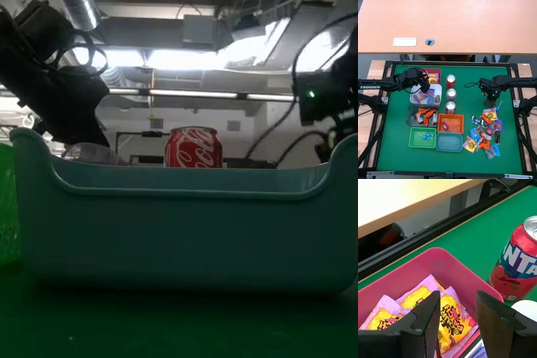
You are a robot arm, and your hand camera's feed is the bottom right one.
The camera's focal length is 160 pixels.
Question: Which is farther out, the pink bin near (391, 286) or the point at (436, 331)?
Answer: the pink bin near (391, 286)

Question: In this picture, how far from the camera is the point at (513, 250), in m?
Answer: about 0.203 m

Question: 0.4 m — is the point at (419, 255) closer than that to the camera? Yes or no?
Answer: yes

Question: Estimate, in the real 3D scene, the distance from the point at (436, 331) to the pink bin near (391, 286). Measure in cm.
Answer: about 14.7 cm

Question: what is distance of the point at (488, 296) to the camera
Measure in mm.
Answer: about 96 mm

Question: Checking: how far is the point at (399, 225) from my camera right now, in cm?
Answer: about 90.5 cm

